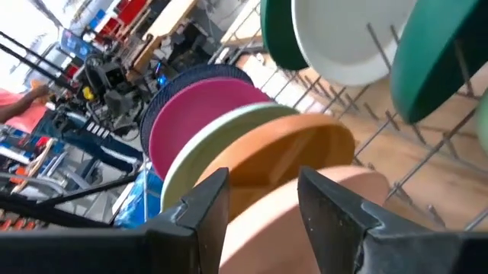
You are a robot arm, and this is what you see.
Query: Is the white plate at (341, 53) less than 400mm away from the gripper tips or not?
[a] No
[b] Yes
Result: [b]
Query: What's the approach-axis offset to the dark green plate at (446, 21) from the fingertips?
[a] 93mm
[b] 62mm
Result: [b]
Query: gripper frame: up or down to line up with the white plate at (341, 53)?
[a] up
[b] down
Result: [a]
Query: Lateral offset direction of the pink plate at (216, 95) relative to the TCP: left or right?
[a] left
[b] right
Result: [a]
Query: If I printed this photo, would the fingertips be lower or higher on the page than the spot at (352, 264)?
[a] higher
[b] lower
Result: [a]
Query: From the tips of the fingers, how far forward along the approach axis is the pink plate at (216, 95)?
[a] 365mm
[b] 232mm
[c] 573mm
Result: [b]
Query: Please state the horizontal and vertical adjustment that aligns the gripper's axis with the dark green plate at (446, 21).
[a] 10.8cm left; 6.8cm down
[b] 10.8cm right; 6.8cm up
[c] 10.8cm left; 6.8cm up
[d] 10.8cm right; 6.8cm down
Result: [b]
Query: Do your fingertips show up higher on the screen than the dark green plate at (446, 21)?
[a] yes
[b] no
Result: [b]
